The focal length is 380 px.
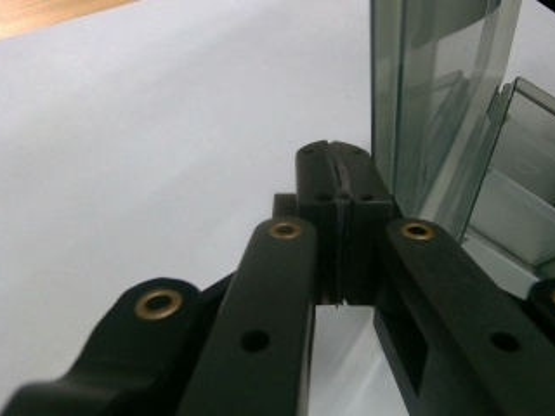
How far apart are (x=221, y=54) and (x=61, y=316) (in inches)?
6.92

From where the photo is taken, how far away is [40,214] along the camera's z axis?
0.167 m

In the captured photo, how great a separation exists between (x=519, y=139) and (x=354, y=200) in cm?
18.8

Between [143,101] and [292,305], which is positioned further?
[143,101]

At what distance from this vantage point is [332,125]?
233 mm

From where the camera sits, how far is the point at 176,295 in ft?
0.222

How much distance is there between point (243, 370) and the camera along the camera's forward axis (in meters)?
0.050

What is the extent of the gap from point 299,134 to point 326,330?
4.50 inches

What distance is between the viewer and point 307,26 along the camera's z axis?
11.16 inches

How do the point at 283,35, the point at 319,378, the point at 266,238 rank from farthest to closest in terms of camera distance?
the point at 283,35 > the point at 319,378 > the point at 266,238

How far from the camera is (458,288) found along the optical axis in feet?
0.200

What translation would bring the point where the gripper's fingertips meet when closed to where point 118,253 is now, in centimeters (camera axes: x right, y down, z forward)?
(-8.0, 2.4, 5.8)

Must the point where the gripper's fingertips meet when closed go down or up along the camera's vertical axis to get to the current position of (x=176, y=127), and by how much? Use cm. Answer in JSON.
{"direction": "up", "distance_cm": 3.9}

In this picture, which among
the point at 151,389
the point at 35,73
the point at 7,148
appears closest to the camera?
the point at 151,389

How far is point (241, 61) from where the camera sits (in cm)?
24.6

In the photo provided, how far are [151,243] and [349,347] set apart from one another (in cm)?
9.8

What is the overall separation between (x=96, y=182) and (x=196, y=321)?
139 mm

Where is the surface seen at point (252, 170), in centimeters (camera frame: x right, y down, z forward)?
(-1.3, -2.0, 20.2)

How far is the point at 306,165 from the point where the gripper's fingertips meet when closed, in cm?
0.9

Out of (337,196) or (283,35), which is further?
(283,35)

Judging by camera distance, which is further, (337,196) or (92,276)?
(92,276)

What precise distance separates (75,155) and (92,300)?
73 mm

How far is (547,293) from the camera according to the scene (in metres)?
0.061

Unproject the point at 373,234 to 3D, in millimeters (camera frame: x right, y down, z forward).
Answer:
(23, 6, 87)

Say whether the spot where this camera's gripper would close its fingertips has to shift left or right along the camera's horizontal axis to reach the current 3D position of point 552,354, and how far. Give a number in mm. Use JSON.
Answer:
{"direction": "right", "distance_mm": 24}

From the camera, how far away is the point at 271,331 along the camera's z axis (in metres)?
0.055

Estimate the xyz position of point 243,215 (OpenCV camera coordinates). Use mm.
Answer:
(-16, 4, 187)
